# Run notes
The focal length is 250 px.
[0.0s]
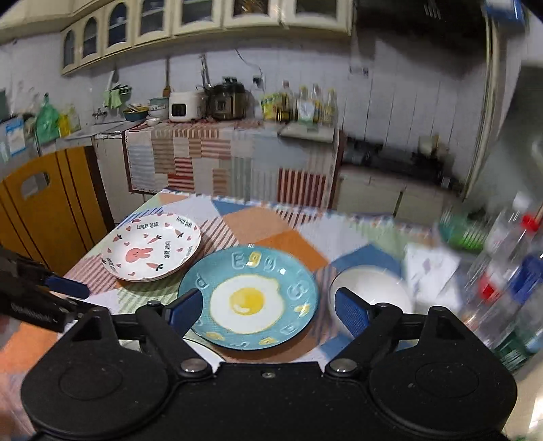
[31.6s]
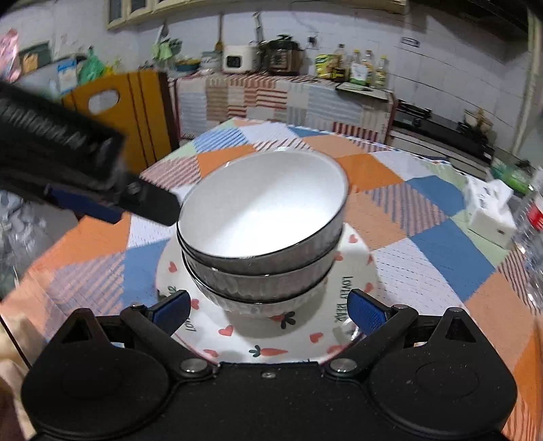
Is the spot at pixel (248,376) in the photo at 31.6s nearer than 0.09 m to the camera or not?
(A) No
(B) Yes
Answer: (B)
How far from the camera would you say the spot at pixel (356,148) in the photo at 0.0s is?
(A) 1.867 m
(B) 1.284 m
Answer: (B)
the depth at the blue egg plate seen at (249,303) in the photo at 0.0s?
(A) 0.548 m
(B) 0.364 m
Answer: (B)
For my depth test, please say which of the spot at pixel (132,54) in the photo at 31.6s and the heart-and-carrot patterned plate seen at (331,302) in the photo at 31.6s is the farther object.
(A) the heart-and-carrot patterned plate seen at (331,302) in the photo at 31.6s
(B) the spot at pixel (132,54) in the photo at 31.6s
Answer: (B)
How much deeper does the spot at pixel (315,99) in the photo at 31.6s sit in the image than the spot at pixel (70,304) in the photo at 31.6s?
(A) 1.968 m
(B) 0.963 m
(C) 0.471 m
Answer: (B)
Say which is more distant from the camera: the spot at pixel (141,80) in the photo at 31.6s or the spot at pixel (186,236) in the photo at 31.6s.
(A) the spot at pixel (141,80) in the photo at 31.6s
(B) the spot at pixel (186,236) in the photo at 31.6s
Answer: (A)
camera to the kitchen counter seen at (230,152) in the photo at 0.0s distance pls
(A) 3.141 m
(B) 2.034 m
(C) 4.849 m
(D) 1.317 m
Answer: (D)
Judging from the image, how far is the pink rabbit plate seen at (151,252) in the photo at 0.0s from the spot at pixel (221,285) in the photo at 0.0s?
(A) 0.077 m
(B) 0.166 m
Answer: (B)
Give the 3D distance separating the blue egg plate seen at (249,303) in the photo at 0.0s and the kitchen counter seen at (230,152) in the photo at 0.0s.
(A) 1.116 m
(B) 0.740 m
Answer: (A)
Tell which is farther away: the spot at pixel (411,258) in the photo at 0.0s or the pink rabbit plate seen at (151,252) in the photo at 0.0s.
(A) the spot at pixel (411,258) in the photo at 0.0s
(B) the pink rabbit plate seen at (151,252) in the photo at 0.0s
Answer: (B)
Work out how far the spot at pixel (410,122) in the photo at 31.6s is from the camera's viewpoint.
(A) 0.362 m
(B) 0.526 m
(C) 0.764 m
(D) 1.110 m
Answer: (D)
